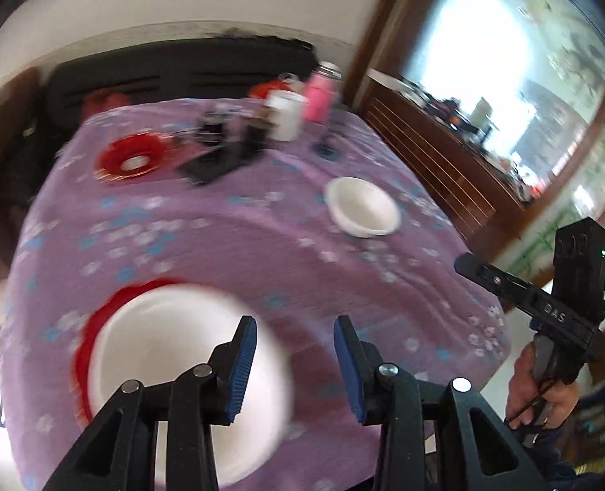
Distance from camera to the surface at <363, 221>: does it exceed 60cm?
No.

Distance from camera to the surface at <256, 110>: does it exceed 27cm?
Yes.

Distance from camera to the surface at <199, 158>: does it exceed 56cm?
No.

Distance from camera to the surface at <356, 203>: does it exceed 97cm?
No.

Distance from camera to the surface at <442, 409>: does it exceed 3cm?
Yes.

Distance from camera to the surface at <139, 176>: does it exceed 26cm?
Yes.

